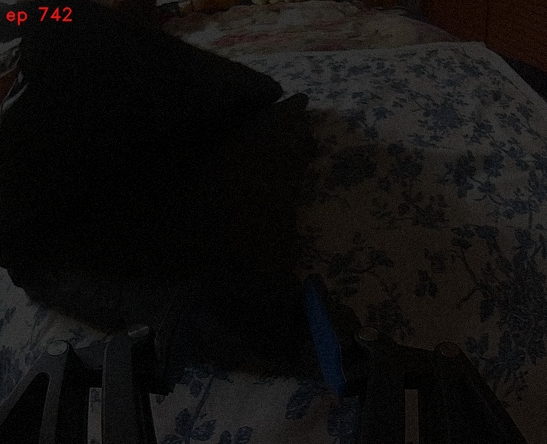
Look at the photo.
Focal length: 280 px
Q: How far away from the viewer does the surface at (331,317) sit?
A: 88 millimetres
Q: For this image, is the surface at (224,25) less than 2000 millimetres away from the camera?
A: yep
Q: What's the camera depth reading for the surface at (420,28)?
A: 540 millimetres
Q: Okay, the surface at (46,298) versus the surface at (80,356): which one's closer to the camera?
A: the surface at (80,356)
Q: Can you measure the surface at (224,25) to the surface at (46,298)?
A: 1432 millimetres
